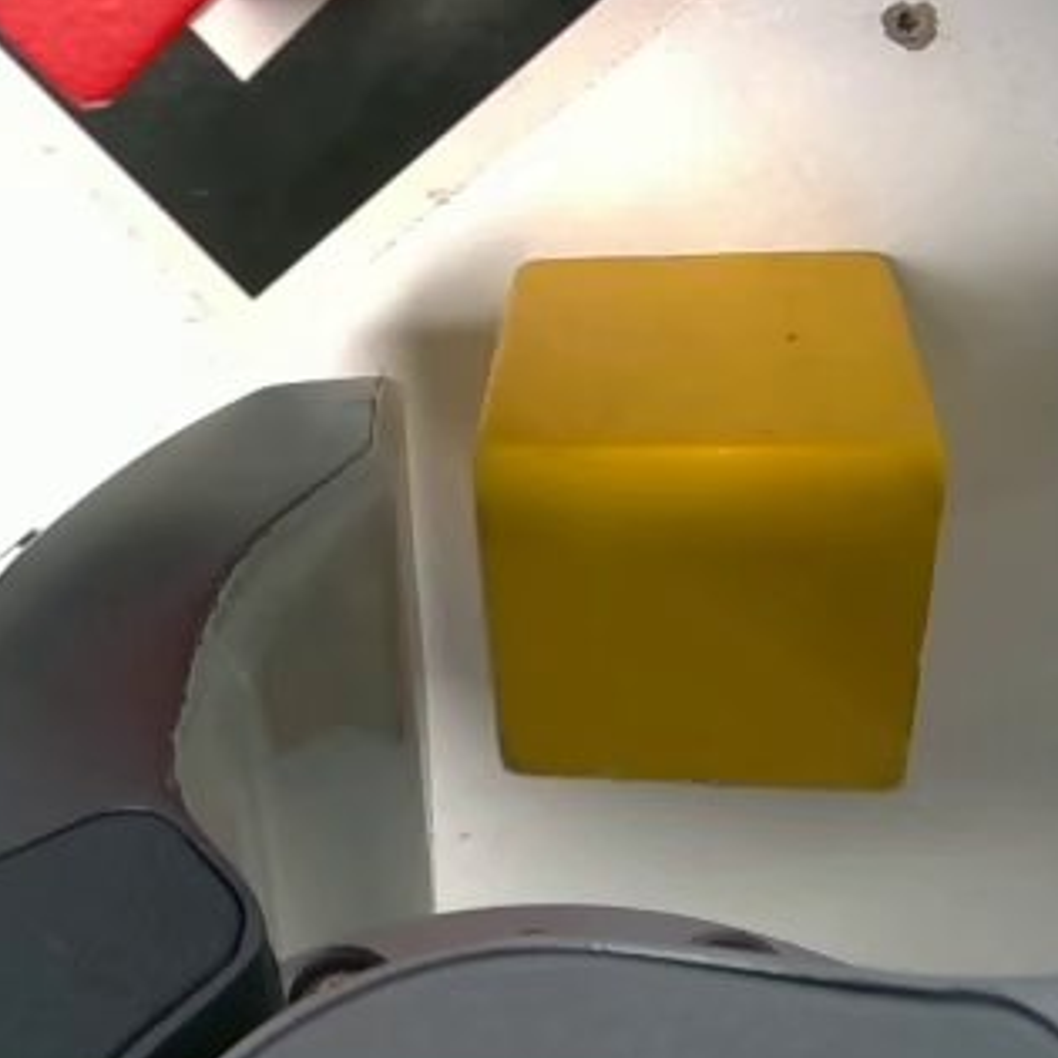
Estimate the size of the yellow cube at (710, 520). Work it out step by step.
Physical size ≈ 5.4 cm
Opposite edges: (710, 260), (710, 780)
Apparent size = 780 − 260 = 520 px
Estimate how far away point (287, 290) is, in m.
0.155
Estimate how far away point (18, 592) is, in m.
0.094
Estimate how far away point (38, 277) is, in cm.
16.0
